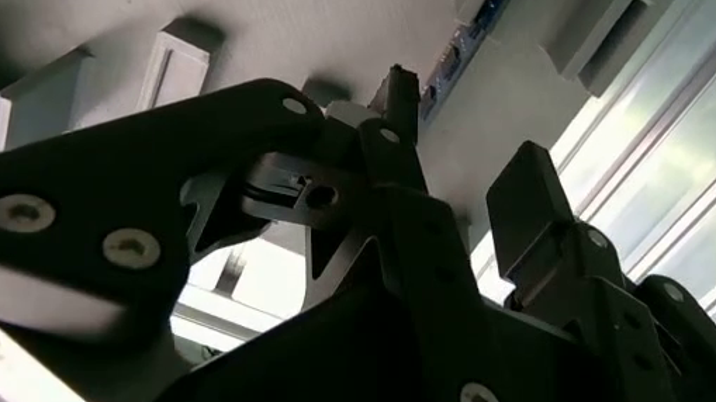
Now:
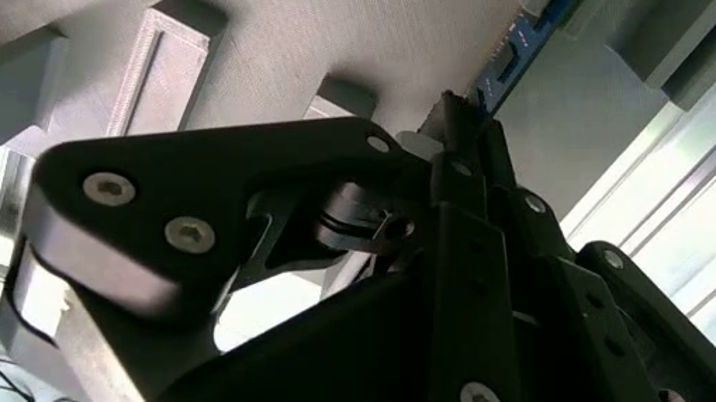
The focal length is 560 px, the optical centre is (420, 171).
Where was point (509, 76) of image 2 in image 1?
[453, 75]
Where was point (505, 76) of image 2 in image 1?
[450, 75]
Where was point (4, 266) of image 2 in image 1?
hidden
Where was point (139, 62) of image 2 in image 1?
[153, 75]
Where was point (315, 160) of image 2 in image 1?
moved
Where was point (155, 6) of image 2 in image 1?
[164, 29]
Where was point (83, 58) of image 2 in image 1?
[107, 73]
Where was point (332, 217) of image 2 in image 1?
moved
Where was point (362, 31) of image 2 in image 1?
[334, 42]
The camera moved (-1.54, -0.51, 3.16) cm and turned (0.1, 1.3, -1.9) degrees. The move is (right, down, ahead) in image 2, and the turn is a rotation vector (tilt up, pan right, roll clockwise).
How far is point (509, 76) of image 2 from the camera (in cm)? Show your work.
In image 1: (453, 75)
Lens distortion: small
Without the rotation = (453, 75) rotated by (-0.1, -1.3, 1.9) degrees = (443, 77)
Shift in x = 443 - 509 = -66 px
Pixels from centre = 443 - 420 = 23 px
Depth = (focal length × move right - pixels from centre × move ahead) / shift = (560 × (-1.54) - 23 × 3.16) / (-66) = (-862.4 - 72.68) / (-66) = -935.08 / (-66) = 14.2 cm
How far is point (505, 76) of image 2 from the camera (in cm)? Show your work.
In image 1: (450, 75)
Lens distortion: small
Without the rotation = (450, 75) rotated by (-0.1, -1.3, 1.9) degrees = (440, 77)
Shift in x = 440 - 505 = -65 px
Pixels from centre = 440 - 420 = 20 px
Depth = (focal length × move right - pixels from centre × move ahead) / shift = (560 × (-1.54) - 20 × 3.16) / (-65) = (-862.4 - 63.2) / (-65) = -925.6 / (-65) = 14.2 cm
